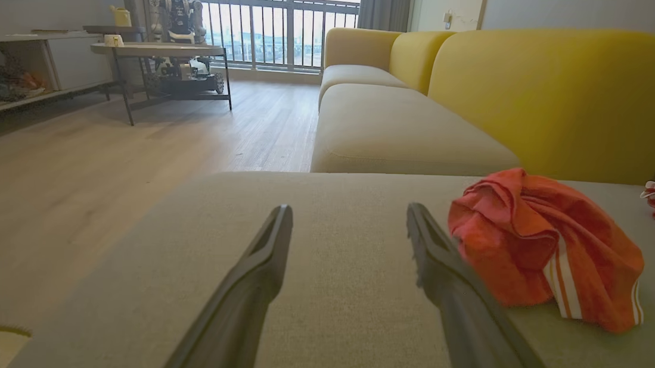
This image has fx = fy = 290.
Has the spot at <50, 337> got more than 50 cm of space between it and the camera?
No.
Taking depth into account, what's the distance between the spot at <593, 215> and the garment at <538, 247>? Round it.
7 cm.
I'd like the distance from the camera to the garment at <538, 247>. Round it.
25 cm.
